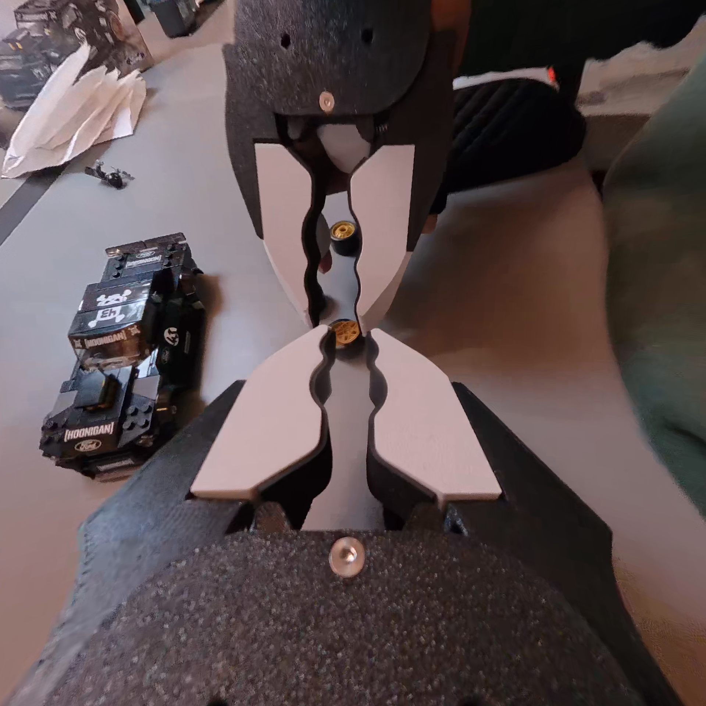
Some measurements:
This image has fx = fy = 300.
the point at x=499, y=166 minus the point at x=162, y=474 depth ... 18 cm
depth order the point at x=411, y=85 vs the point at x=469, y=82 - farther ... the point at x=469, y=82
far object the point at x=306, y=282 vs the point at x=630, y=103 ... the point at x=630, y=103
the point at x=101, y=578 distance from lens ... 5 cm
point-to-point distance the point at x=469, y=82–the point at x=630, y=103 ... 176 cm
